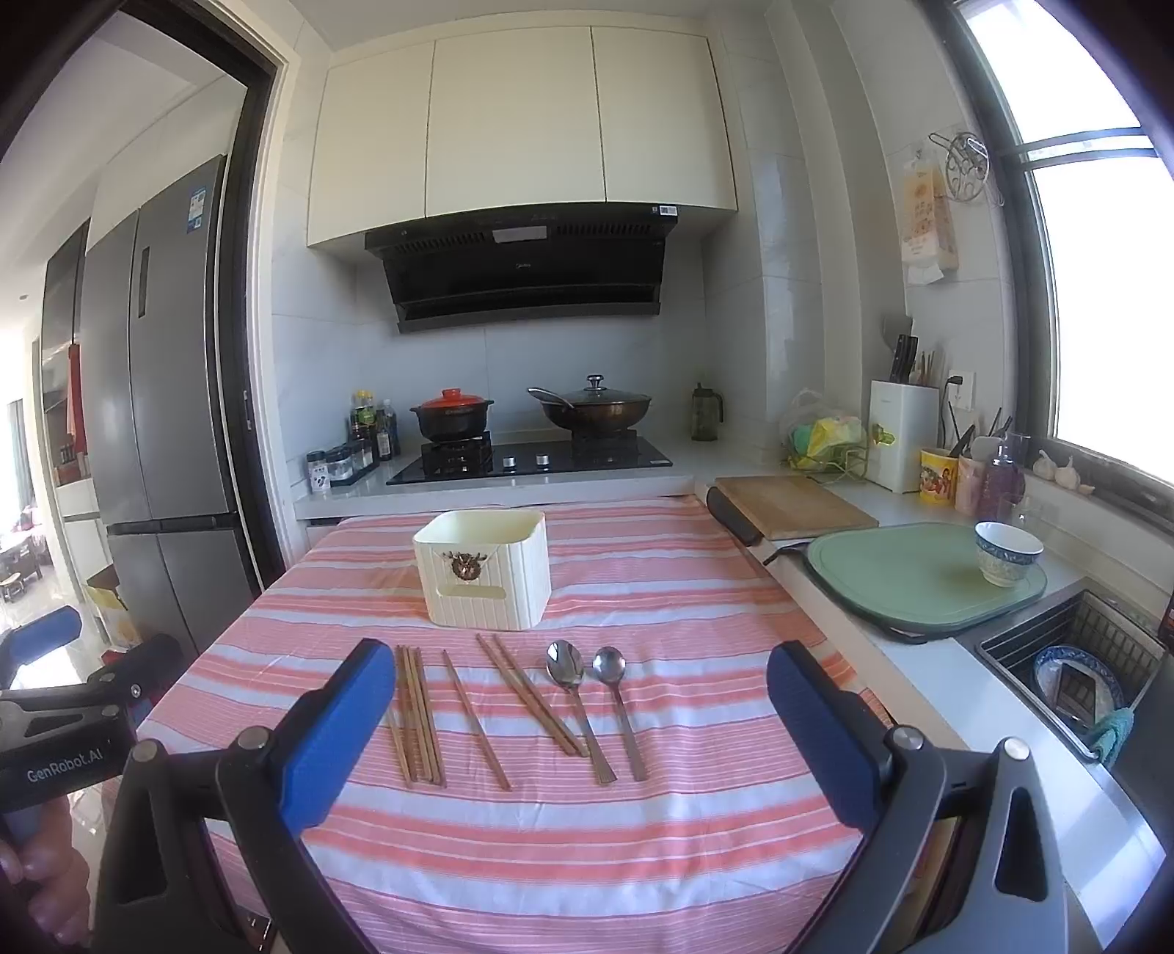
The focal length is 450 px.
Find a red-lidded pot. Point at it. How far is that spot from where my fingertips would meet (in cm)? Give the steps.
Where the fingertips would meet: pixel (583, 631), depth ~ 12.9 cm
Red-lidded pot: pixel (454, 415), depth ~ 122.1 cm
Ahead = object depth - fingertip depth = 122.1 - 12.9 = 109.2 cm
Right of the fingertips ~ -35.3 cm
Down from the fingertips ~ -29.5 cm
Total distance = sqrt(ahead**2 + right**2 + down**2) = sqrt(109.2**2 + (-35.3)**2 + (-29.5)**2) = 118.5 cm
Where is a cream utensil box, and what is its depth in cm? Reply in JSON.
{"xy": [483, 564], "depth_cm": 54.4}
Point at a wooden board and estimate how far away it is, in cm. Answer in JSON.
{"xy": [789, 508], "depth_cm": 73.4}
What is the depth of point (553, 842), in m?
0.27
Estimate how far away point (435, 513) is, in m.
1.03
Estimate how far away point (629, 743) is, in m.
0.38
